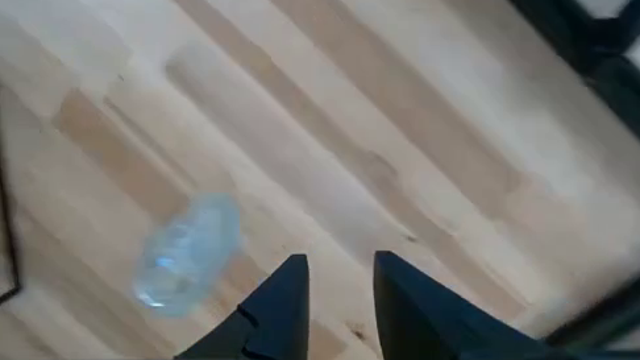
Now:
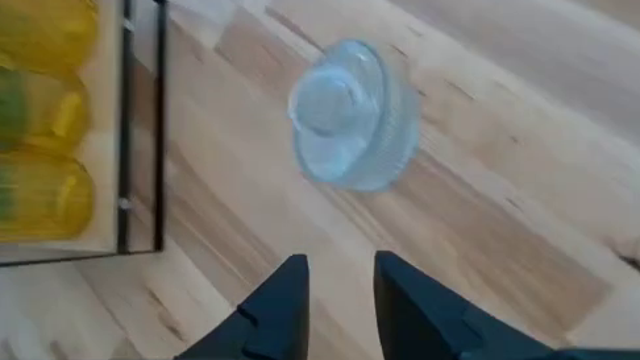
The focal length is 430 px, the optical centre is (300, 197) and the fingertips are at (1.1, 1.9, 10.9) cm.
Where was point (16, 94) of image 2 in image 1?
out of view
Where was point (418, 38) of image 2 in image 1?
[242, 169]
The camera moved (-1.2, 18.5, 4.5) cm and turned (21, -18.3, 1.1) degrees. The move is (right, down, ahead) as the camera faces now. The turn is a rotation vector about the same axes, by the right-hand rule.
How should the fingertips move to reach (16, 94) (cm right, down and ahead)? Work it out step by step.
Same point in image 1: out of view, so can't triangulate
Depth: about 27.4 cm
Right of the camera: about -18.3 cm
Down from the camera: about -6.7 cm
From the fingertips = (right, down, depth) - fingertips = (-18.3, -6.7, 27.4) - (1.1, 1.9, 10.9) = (-19.4, -8.6, 16.5) cm
Would the fingertips close on that exact spot? no
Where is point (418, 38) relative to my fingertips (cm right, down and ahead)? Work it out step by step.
Same point in image 1: (242, 169)
Lens distortion: small
Without the rotation = (242, 169) rotated by (-21, 18.3, -1.1) degrees = (384, 332)
Disparity in y = 332 - 38 = 294 px
Pixels from centre = 332 - 197 = 135 px
Depth = (focal length * move down - pixels from centre * move ahead) / disparity = (430 * 18.5 - 135 * 4.5) / 294 = (7955 - 607.5) / 294 = 7347.5 / 294 = 25.0 cm
Right of the camera = (x - centre x) * depth / focal length = (418 - 300) * 25.0 / 430 = 6.9 cm
Down from the camera = (y - centre y) * depth / focal length = (38 - 197) * 25.0 / 430 = -9.2 cm
From the fingertips = (right, down, depth) - fingertips = (6.9, -9.2, 25.0) - (1.1, 1.9, 10.9) = (5.8, -11.1, 14.1) cm
Would the fingertips close on that exact spot? no
